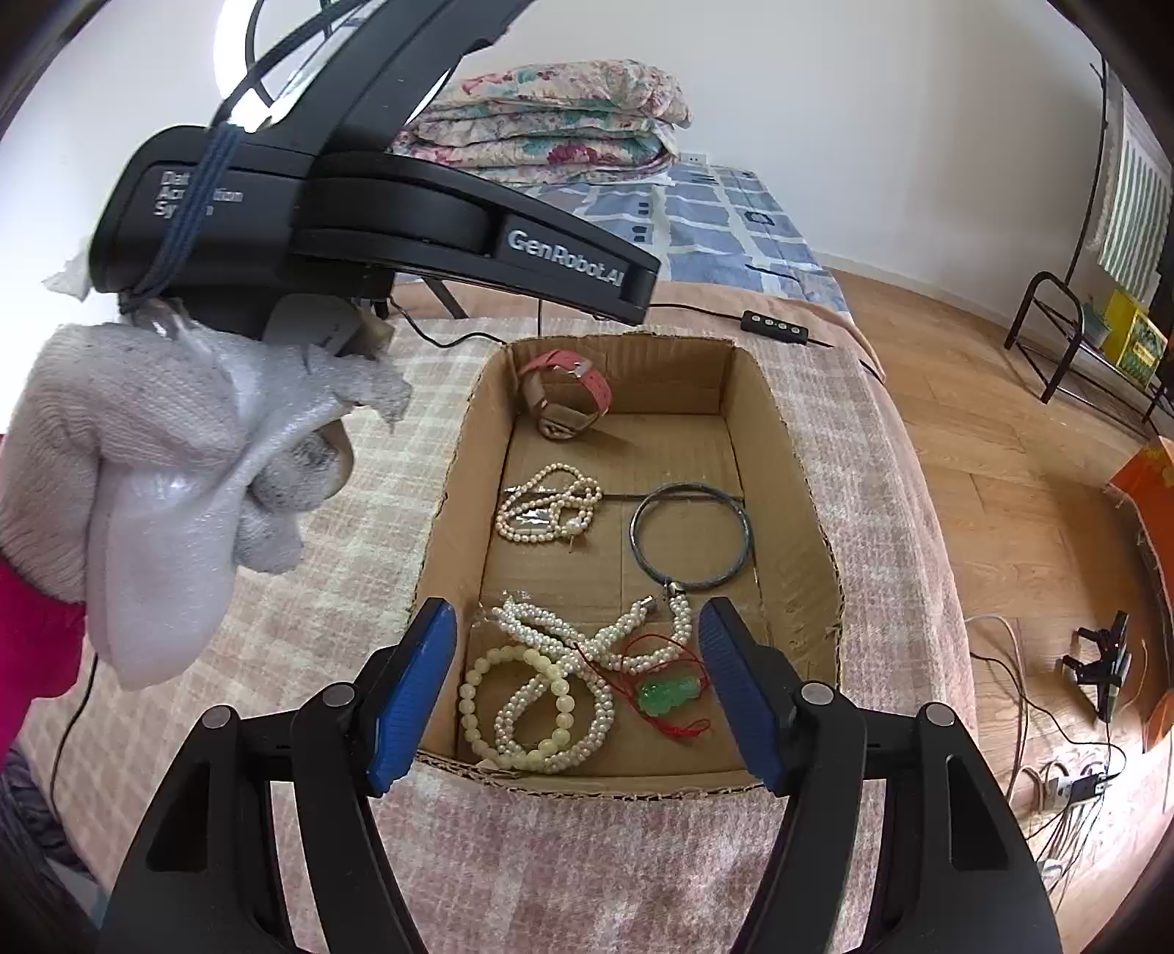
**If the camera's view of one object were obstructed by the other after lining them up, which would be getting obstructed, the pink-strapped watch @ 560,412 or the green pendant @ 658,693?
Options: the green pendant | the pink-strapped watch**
the pink-strapped watch

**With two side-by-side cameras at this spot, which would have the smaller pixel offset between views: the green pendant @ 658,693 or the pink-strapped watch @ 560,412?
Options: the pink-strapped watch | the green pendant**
the pink-strapped watch

